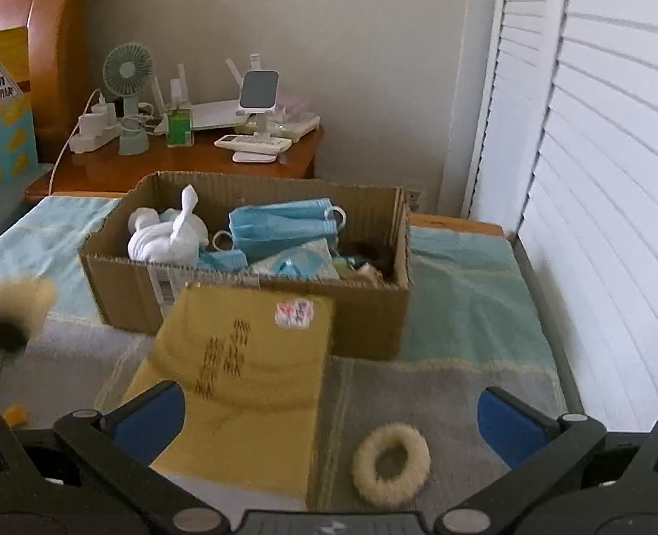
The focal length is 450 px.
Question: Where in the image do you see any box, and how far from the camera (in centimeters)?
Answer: column 249, row 297, 26 centimetres

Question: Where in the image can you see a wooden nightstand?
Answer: column 104, row 172

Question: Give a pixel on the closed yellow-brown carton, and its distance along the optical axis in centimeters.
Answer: column 251, row 377, 21 centimetres

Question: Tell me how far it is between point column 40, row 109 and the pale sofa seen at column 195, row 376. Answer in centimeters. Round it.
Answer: No pale sofa in view, so I can't say.

